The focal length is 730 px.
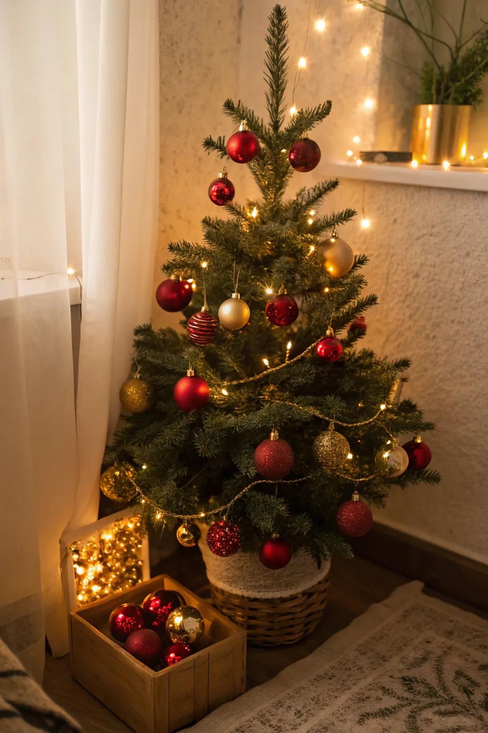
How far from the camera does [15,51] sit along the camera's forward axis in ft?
4.16

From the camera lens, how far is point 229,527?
4.42ft

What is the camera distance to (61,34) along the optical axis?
145cm

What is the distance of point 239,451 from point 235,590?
1.11ft

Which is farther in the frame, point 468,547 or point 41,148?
point 468,547

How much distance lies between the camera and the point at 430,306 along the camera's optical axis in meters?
1.73

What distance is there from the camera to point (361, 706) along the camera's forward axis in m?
1.43

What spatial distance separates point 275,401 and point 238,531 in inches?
9.9

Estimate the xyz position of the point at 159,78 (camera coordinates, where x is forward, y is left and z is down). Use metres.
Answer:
(1.72, 0.20, -0.68)

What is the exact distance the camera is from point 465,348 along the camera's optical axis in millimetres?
1693

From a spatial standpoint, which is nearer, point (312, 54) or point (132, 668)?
point (132, 668)

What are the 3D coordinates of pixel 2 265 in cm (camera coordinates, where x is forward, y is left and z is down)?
(128, 43, -18)

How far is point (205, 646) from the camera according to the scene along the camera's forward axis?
148cm

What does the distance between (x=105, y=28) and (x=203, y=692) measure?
1.26 metres

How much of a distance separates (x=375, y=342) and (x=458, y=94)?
620 millimetres

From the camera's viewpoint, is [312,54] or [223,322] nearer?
[223,322]

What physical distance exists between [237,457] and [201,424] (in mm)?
115

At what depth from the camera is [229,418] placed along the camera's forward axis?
53.4 inches

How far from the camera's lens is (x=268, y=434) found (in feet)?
4.56

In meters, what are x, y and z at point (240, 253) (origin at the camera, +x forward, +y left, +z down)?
(1.41, 0.01, -0.22)

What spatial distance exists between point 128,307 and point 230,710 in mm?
839
